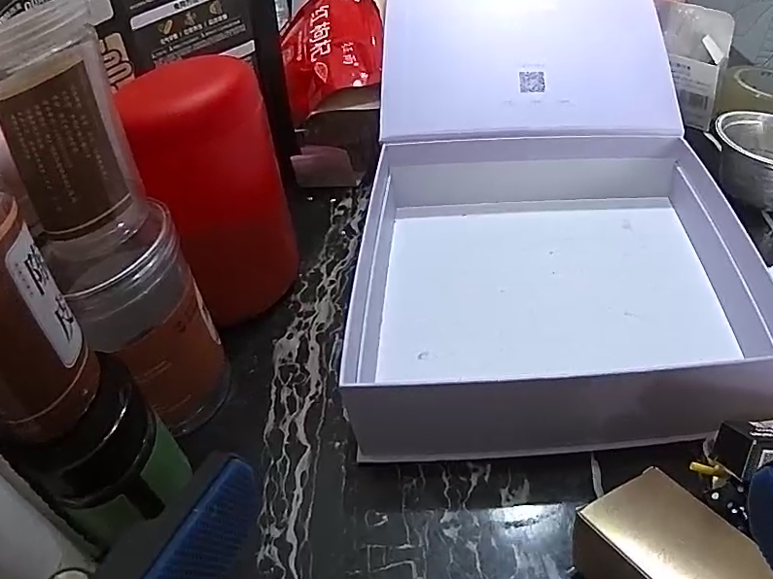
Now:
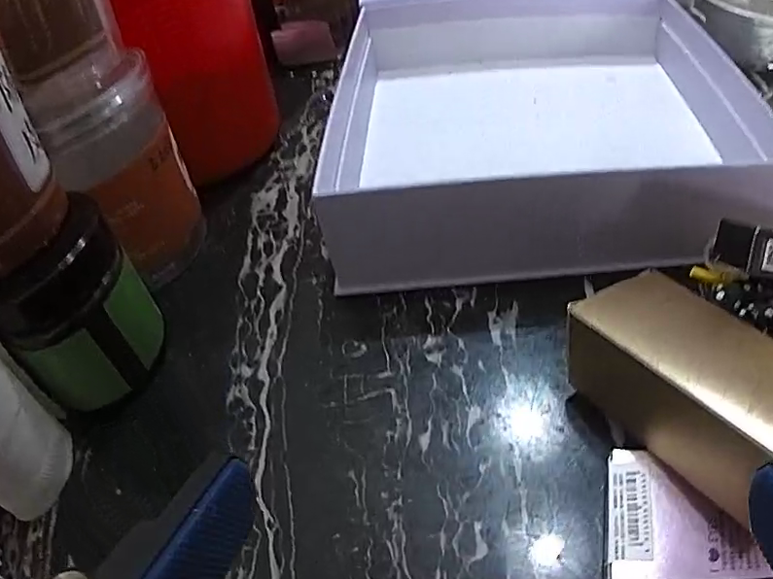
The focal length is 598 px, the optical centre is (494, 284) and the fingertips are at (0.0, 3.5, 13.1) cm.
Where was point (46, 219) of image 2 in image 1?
[82, 389]
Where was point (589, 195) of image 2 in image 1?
[600, 391]
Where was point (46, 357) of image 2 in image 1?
[86, 514]
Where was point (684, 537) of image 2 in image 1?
out of view
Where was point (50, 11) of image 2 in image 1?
[73, 174]
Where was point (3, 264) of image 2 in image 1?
[43, 430]
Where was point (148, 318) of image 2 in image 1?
[178, 472]
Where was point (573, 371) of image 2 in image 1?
[577, 555]
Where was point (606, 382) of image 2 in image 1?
[605, 573]
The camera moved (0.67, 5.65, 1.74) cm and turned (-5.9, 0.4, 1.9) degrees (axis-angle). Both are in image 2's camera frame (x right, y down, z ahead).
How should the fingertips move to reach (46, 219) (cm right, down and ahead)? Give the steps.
Same point in image 1: (82, 389)
Lens distortion: too large to triangulate
Depth by eye: about 18.9 cm
Right of the camera: about -18.0 cm
Down from the camera: about -2.6 cm
Offset = (right, down, depth) - fingertips = (-18.0, -2.6, 18.9) - (0.0, 3.5, 13.1) = (-18.0, -6.1, 5.8) cm
Is that point where the fingertips would close? no
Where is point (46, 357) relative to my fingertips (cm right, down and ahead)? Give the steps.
Same point in image 1: (86, 514)
Lens distortion: too large to triangulate
Depth by eye: about 19.5 cm
Right of the camera: about -18.6 cm
Down from the camera: about 3.0 cm
Offset = (right, down, depth) - fingertips = (-18.6, 3.0, 19.5) - (0.0, 3.5, 13.1) = (-18.6, -0.5, 6.4) cm
Is that point where the fingertips would close? no
